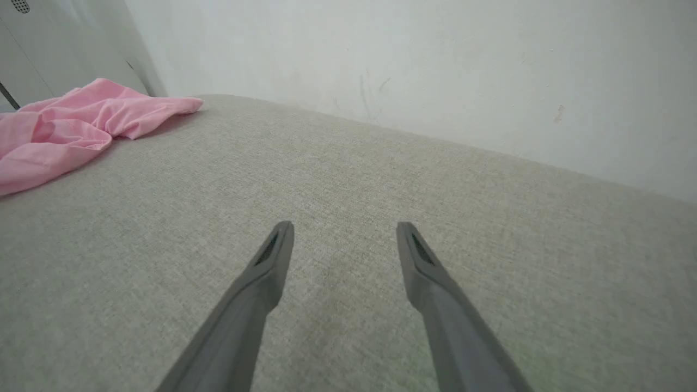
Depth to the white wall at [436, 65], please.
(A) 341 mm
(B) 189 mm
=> A
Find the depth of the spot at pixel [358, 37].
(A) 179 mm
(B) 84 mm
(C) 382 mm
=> C
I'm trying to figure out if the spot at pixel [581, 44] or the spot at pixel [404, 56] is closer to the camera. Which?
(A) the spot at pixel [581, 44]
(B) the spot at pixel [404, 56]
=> A
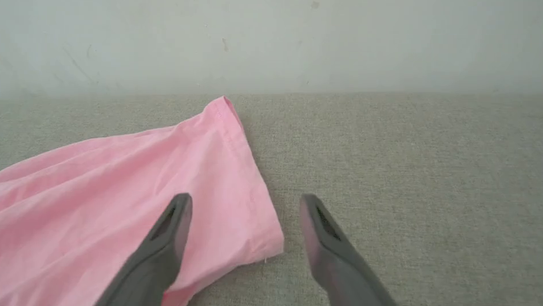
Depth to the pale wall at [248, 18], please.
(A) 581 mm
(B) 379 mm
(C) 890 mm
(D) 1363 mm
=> B
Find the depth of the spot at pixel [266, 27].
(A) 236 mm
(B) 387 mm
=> B
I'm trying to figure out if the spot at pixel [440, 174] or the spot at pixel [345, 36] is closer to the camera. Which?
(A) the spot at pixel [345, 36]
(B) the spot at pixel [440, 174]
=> B
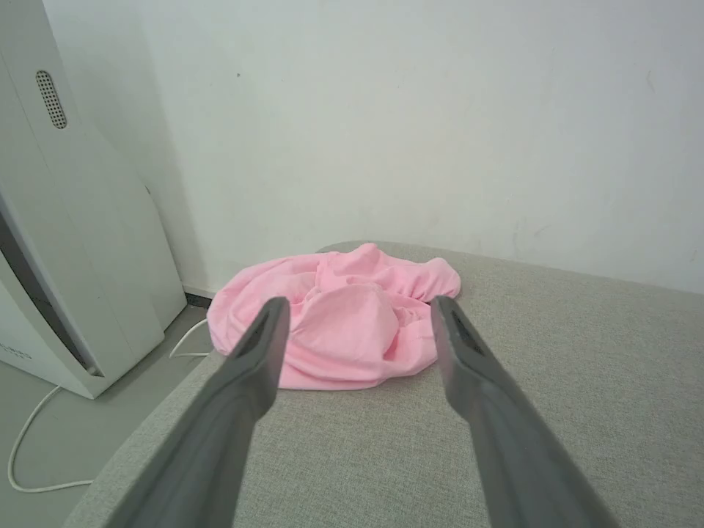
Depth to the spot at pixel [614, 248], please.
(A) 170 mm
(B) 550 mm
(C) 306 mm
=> B
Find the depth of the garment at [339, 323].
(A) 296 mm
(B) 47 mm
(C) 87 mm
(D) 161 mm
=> A
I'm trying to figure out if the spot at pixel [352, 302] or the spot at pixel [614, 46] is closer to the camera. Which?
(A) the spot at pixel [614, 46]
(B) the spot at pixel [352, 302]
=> B
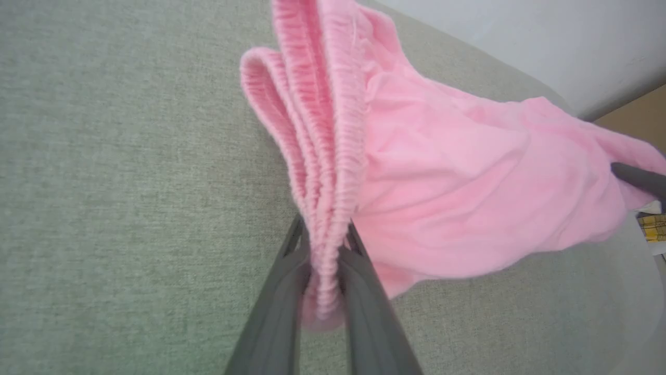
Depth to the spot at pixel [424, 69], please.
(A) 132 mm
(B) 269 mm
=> B
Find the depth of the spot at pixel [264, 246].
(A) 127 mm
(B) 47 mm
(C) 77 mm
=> A
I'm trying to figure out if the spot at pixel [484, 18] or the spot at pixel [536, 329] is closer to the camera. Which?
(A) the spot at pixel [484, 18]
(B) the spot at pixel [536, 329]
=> B
